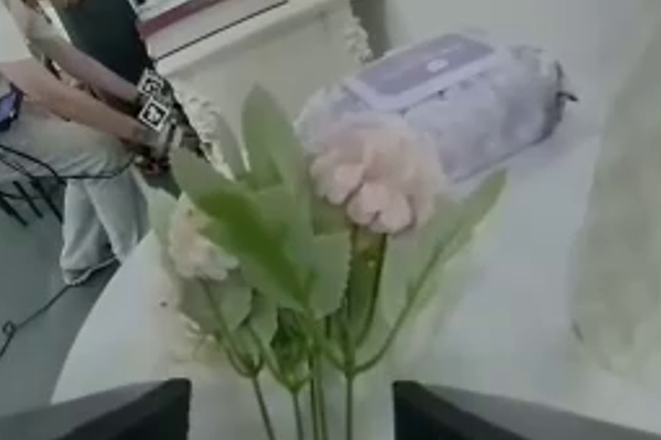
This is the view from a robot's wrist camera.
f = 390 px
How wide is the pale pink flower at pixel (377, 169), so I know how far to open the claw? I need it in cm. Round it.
4 centimetres
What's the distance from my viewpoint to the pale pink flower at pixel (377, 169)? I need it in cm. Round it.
11 centimetres
